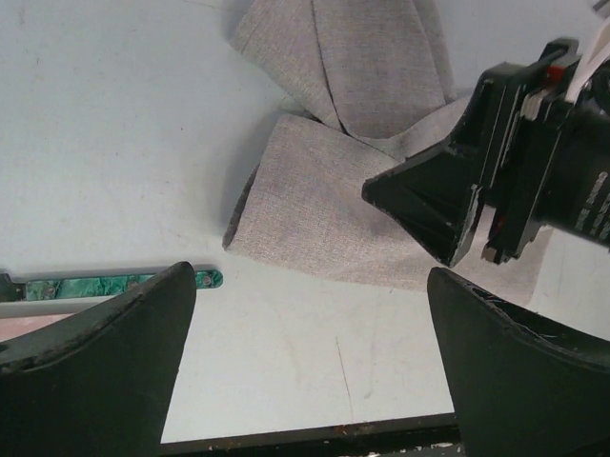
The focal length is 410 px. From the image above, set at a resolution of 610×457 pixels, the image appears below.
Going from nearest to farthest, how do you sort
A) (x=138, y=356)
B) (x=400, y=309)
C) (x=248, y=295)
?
1. (x=138, y=356)
2. (x=248, y=295)
3. (x=400, y=309)

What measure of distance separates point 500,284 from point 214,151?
0.285 meters

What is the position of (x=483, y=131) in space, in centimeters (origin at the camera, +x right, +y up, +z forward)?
(7.8, 4.2, 17.6)

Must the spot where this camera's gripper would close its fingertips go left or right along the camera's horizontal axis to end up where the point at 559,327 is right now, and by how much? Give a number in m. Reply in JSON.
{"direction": "right", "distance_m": 0.057}

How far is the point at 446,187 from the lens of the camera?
213 millimetres

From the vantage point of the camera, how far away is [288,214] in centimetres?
27.0

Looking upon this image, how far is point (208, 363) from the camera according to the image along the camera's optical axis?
0.954 ft

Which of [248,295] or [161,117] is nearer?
[161,117]

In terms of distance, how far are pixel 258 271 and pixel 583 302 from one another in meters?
0.372

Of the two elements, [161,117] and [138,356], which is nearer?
[138,356]

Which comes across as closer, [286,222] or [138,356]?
[138,356]

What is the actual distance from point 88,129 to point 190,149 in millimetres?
62

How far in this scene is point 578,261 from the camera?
0.434 m

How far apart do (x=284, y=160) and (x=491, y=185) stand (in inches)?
5.58

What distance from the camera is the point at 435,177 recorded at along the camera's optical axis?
0.712 feet

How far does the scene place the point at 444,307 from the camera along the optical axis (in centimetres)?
13.0

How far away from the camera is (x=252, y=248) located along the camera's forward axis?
0.265 metres

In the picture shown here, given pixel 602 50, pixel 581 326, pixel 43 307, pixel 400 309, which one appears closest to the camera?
pixel 602 50

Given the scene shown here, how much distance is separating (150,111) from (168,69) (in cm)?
3.1

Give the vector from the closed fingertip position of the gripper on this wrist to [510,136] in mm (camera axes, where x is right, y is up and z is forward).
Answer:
(86, 58, 23)

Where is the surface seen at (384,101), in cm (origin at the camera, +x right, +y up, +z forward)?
(6.5, 10.4, 33.5)

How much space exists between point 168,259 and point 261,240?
0.218 ft

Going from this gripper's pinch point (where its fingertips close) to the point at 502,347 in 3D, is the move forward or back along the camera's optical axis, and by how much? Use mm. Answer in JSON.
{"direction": "back", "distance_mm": 58}

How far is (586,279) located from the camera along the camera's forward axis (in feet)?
1.447

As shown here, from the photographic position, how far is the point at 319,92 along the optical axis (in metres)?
0.312

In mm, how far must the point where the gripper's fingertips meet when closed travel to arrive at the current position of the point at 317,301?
176

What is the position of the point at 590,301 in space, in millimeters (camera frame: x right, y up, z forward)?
(317, -81, 445)
